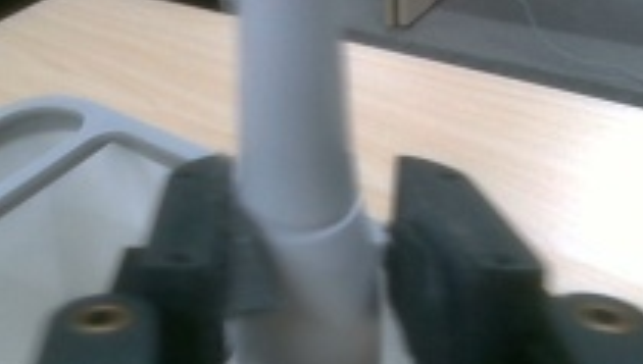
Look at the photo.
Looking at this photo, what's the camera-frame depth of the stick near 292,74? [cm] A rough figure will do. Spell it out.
eight centimetres
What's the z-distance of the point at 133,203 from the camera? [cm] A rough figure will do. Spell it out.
nineteen centimetres
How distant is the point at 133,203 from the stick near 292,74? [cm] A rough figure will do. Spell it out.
twelve centimetres
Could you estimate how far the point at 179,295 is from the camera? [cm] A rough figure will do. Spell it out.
seven centimetres
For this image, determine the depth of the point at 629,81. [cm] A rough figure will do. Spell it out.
one hundred sixty-nine centimetres
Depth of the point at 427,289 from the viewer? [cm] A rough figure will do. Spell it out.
eight centimetres
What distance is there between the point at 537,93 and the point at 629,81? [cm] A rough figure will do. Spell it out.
one hundred forty-six centimetres
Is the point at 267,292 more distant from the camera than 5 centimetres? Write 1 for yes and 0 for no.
1
